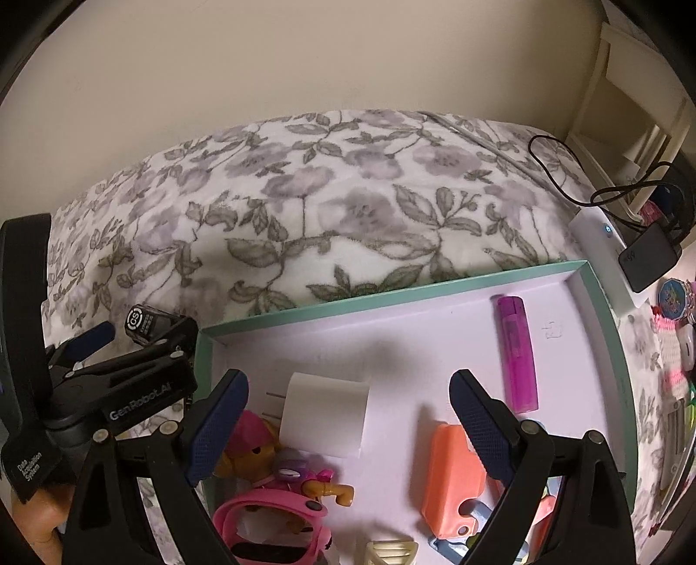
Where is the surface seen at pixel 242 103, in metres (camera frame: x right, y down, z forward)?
(-0.151, -0.283, 0.288)

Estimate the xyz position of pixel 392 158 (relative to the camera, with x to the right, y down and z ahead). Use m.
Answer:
(0.047, -0.143, 0.243)

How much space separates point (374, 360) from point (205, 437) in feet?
0.36

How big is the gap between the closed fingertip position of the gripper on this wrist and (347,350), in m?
0.04

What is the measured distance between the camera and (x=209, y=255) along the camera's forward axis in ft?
0.67

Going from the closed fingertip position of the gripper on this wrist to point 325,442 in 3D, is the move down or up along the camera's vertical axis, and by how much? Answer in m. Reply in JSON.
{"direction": "down", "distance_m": 0.035}

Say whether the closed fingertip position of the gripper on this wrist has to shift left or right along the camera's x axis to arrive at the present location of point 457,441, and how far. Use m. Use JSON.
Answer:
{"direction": "right", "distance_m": 0.057}

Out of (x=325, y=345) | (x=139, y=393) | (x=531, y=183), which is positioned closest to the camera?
(x=139, y=393)

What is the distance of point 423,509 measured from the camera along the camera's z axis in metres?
0.11

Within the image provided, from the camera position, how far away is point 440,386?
151 mm

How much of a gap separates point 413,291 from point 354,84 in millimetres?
323

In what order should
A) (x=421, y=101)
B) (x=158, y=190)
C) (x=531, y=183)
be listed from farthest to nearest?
(x=421, y=101), (x=158, y=190), (x=531, y=183)

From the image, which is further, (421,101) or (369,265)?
(421,101)

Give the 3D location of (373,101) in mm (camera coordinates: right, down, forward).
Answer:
(39, -283, 304)

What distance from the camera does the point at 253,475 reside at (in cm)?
11.1

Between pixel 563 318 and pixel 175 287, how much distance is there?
1.061ft

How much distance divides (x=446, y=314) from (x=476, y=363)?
3.9 centimetres

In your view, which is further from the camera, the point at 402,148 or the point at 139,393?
the point at 402,148

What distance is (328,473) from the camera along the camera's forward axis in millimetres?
122

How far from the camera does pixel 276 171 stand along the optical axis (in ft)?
0.81

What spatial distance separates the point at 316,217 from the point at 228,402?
16.5 centimetres

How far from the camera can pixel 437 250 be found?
18.7 cm

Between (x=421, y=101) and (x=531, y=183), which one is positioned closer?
(x=531, y=183)

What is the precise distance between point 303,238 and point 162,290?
0.448ft

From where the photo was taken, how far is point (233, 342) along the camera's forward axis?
16.6 centimetres

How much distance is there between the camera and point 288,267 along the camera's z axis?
0.628 ft

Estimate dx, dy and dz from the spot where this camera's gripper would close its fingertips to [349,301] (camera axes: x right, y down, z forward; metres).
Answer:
(0.000, -0.035, 0.022)
